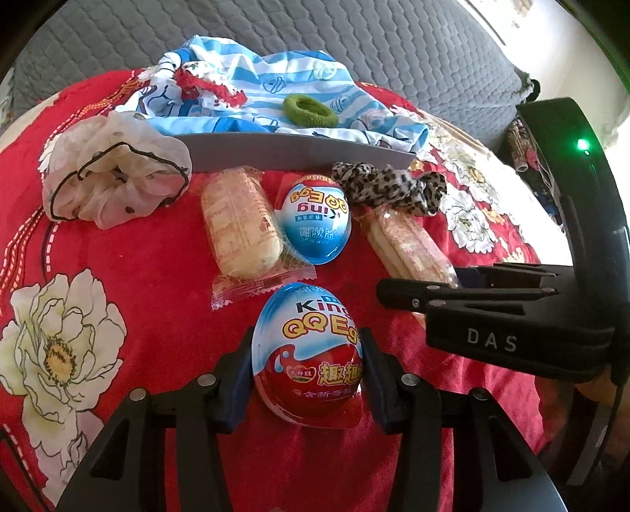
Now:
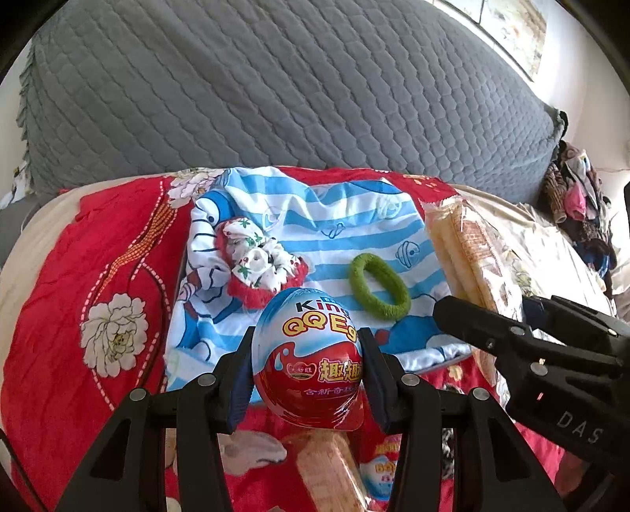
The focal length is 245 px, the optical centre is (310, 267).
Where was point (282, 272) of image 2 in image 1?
[224, 90]
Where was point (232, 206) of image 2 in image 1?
[192, 57]
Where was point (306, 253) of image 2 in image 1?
[248, 97]
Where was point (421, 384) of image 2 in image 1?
on the gripper
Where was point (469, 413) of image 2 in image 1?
on the gripper
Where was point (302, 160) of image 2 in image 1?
hidden
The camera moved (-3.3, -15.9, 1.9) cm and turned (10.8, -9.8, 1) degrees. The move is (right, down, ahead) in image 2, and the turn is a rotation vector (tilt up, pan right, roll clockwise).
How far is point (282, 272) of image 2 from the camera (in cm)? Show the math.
In image 1: (224, 90)
Lens distortion: too large to triangulate
Depth by eye ≈ 23.6 cm
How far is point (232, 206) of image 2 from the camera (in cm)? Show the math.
In image 1: (192, 57)
Lens distortion: too large to triangulate
Depth by eye ≈ 25.2 cm
